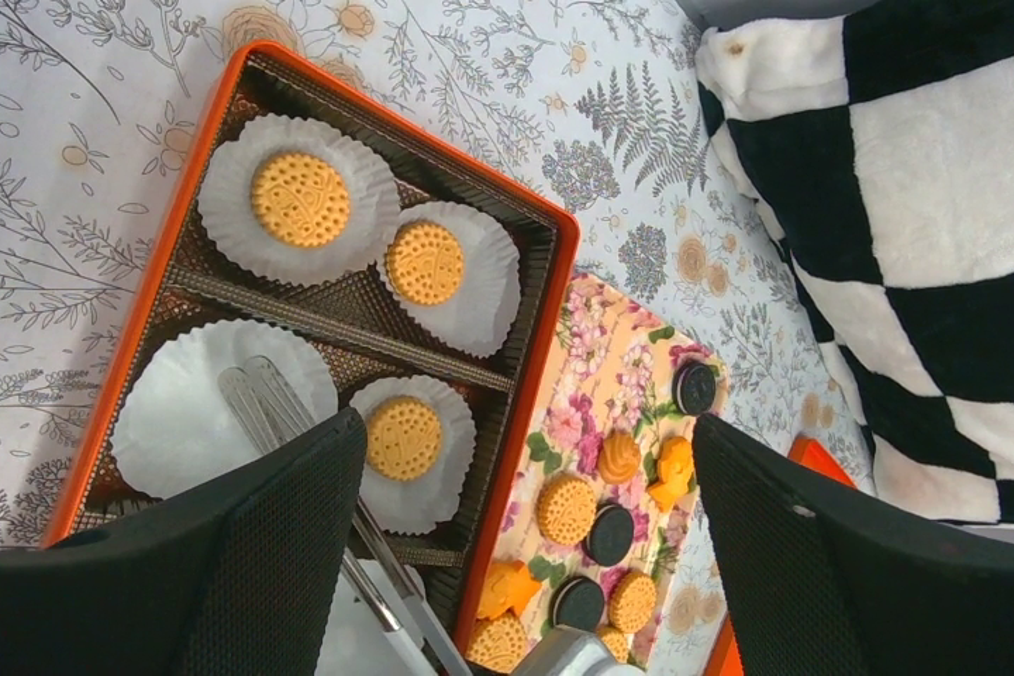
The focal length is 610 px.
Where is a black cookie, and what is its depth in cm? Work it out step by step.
Pixel: (613, 531)
Edges: (600, 563), (623, 507)
Size in pixels = √((623 - 600)² + (563 - 507)²) = 61 px
Real size ≈ 4.5 cm
Distance from the camera = focal length · real size / size in pixels = 610 · 4.5 / 61 = 45.0 cm
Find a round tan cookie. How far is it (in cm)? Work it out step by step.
Pixel: (423, 261)
Edges: (425, 221), (425, 304)
Size in pixels = 304 - 221 = 83 px
Real size ≈ 4.8 cm
Distance from the camera = focal length · real size / size in pixels = 610 · 4.8 / 83 = 35.3 cm
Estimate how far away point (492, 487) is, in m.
0.357
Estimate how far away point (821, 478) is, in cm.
10.2
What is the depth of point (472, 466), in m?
0.368
